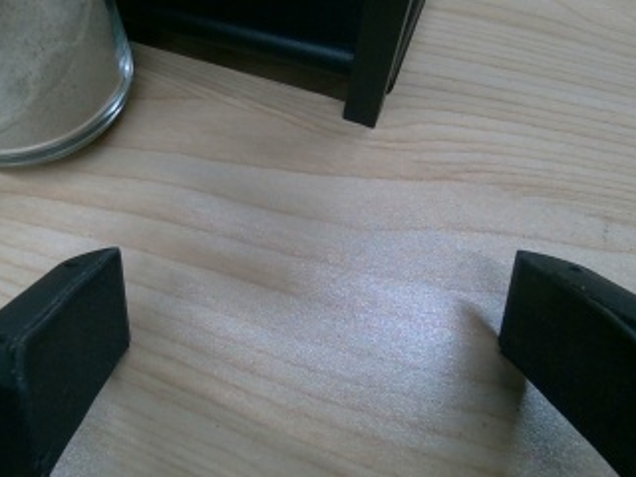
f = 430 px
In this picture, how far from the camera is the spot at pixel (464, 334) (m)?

Around 0.142 metres.

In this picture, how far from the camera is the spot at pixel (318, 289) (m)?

Around 0.145 metres.

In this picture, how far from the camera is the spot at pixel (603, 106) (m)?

Around 0.186 metres.

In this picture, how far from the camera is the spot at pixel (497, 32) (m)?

Around 0.203 metres.

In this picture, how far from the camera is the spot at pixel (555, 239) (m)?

Around 0.157 metres.

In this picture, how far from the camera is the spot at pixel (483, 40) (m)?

Around 0.200 metres.

